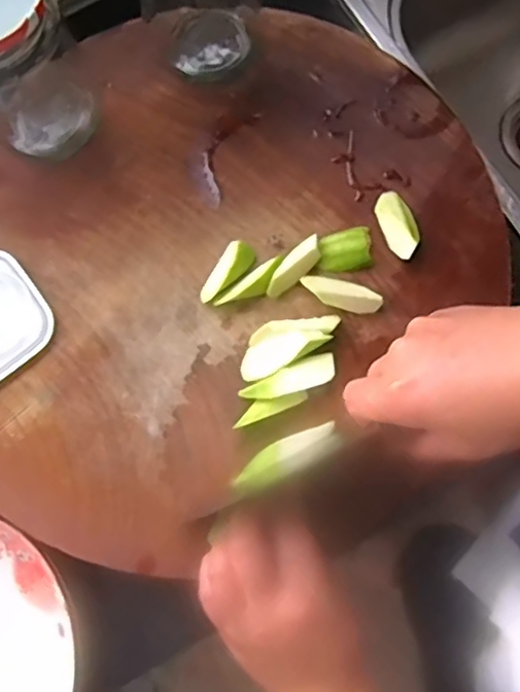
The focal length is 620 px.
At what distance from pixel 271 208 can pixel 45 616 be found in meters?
0.334

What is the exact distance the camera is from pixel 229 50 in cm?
49.1

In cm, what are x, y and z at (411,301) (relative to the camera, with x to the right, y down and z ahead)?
(10.9, -3.3, 44.7)

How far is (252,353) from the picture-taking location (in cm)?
43.9

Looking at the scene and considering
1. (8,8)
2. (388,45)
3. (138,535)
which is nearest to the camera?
(8,8)

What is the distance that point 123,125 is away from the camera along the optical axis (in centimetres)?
48.9

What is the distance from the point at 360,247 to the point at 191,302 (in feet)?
0.428

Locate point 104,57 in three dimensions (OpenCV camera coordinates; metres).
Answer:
(-0.130, -0.241, 0.500)

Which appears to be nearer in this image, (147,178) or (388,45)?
(147,178)

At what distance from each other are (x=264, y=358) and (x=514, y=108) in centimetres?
54.2

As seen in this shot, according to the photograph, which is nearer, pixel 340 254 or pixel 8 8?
pixel 8 8

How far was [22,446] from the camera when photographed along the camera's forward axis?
44.2 centimetres

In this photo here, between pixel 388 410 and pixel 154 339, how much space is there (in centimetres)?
20.0

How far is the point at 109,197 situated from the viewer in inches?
18.71

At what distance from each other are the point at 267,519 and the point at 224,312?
15.2cm

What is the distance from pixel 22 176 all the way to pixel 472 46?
22.12 inches

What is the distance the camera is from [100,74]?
49.7 centimetres

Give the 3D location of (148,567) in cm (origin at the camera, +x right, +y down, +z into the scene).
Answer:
(-7.3, 14.4, 42.0)

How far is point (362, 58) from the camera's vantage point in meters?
0.495

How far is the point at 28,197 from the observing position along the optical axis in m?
0.476

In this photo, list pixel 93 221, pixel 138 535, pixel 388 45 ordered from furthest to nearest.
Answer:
pixel 388 45, pixel 93 221, pixel 138 535

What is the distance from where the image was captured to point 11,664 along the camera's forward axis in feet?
1.487
